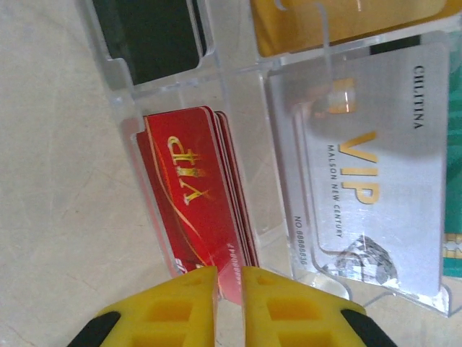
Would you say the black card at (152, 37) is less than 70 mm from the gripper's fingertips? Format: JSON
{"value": false}
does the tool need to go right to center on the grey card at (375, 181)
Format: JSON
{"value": true}
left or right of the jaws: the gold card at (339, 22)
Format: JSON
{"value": "right"}
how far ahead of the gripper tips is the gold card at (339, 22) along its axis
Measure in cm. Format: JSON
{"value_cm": 2.7}
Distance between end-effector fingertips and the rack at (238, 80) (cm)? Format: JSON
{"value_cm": 10.2}
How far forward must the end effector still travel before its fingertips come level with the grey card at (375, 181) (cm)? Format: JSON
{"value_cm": 1.8}
